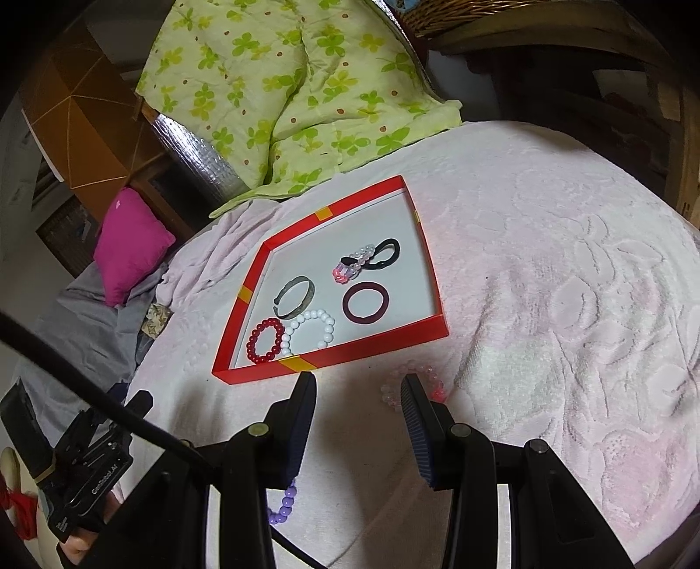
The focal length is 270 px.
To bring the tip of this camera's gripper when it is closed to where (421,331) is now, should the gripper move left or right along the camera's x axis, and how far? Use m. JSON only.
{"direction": "right", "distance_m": 0.051}

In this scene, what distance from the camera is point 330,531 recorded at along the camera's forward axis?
0.152 m

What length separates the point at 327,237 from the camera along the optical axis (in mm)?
395

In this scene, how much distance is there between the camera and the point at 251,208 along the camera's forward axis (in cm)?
64.4

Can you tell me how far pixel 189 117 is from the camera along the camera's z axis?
26.38 inches

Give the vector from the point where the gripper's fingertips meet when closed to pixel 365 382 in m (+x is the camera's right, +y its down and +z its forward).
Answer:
(0.008, 0.025, 0.092)

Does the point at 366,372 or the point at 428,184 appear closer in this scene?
the point at 366,372

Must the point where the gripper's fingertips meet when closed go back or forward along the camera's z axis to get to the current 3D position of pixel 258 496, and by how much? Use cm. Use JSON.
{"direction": "back", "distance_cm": 7.8}

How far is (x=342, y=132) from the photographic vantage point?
661 millimetres

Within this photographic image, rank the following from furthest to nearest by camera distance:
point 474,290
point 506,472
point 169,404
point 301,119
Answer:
point 301,119 → point 169,404 → point 474,290 → point 506,472

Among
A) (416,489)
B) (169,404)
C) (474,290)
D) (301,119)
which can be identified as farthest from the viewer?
(301,119)

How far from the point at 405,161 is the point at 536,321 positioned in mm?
435

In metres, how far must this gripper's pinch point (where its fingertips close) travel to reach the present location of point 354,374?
0.105

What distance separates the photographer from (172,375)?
0.416 m

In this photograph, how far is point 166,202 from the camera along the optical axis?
822mm

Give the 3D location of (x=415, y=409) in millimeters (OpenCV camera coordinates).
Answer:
(22, 37, 92)

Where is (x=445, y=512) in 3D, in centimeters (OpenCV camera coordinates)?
(5.8, 13.1, 12.9)

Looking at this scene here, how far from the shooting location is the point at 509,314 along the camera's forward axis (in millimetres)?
194

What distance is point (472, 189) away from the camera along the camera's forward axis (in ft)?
1.034

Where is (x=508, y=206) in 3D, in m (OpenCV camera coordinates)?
(0.181, -0.121, 0.264)

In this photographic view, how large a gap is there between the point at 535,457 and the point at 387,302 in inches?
8.12

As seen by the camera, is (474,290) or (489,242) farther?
(489,242)

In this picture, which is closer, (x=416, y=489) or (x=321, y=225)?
(x=416, y=489)

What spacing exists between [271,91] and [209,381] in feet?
2.769

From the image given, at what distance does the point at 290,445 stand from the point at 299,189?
70.2cm

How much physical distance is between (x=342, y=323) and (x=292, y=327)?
66 millimetres
